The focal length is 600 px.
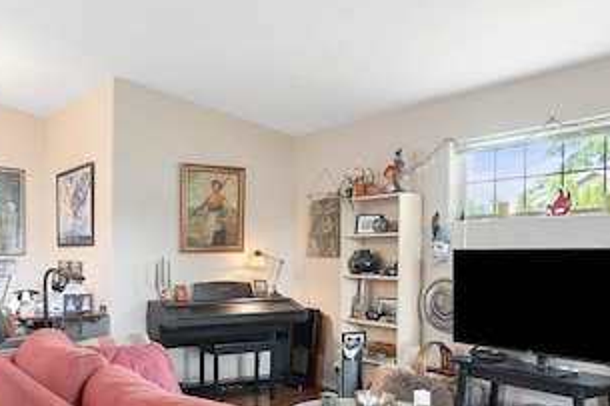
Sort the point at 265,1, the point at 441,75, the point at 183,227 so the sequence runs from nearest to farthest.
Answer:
the point at 265,1 < the point at 441,75 < the point at 183,227

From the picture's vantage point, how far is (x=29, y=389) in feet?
6.19

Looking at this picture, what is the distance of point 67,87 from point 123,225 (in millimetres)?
1475

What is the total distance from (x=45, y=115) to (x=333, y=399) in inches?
187

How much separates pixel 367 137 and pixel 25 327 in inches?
135

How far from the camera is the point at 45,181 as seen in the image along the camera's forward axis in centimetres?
639

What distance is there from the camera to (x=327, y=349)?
18.4ft

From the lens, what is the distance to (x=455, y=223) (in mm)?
4789

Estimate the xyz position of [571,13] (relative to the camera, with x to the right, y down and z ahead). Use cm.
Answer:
(132, -95, 352)

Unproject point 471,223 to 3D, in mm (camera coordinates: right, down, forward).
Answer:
(1167, 168, 4707)

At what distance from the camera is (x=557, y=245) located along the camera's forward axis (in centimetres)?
424

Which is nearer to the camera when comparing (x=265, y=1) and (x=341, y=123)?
(x=265, y=1)

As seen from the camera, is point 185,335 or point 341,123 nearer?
point 185,335

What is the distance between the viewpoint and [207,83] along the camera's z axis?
196 inches

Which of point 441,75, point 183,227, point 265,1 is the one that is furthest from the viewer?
point 183,227

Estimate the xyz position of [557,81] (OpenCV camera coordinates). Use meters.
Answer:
(1.55, -0.75, 4.31)

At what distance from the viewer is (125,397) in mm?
1645

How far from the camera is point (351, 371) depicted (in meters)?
4.88

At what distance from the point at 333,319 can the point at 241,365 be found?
0.96 meters

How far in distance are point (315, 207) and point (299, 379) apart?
1630 mm

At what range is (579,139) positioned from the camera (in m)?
4.31

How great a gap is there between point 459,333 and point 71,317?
299cm

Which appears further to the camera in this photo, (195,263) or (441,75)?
(195,263)
